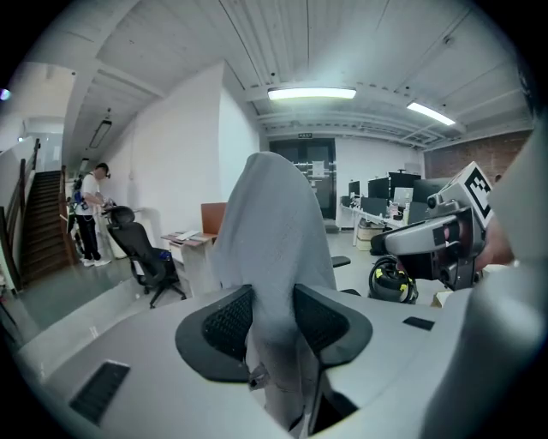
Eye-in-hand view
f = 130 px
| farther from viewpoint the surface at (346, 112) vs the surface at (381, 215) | surface at (346, 112) |
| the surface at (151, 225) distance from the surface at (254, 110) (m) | 2.9 |
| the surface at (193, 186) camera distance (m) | 1.3 |
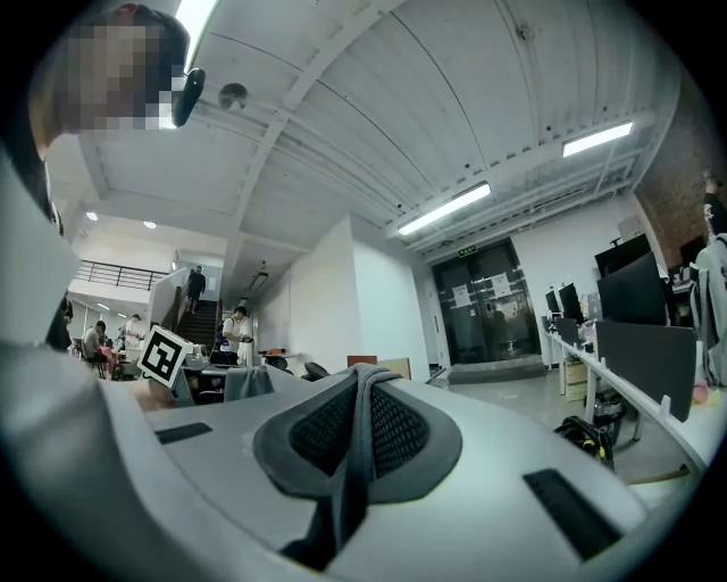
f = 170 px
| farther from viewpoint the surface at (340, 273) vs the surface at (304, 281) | surface at (304, 281) |
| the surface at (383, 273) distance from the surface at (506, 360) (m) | 3.0 |
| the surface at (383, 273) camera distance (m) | 2.5 |
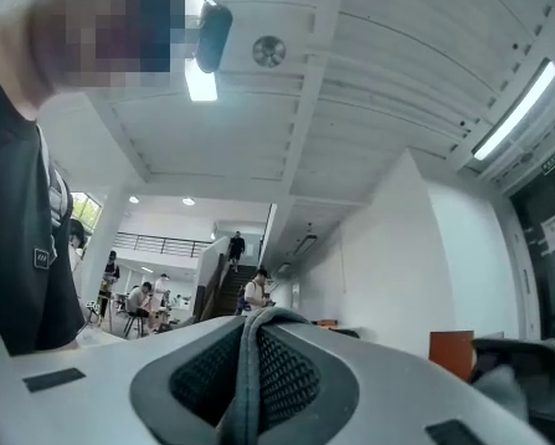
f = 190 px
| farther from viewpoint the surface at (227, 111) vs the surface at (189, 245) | surface at (189, 245) |
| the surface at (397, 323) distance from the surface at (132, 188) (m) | 4.0 |
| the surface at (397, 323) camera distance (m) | 1.8 |
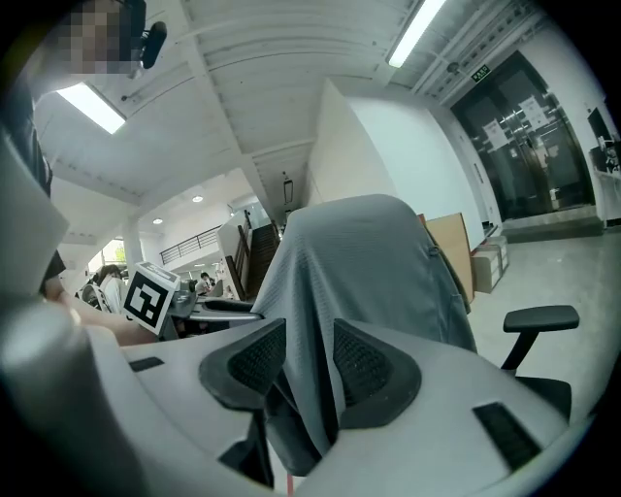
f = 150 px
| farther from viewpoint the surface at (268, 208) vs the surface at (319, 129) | surface at (268, 208) |
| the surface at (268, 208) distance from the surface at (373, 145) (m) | 3.9 |
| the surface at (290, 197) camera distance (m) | 4.1 |
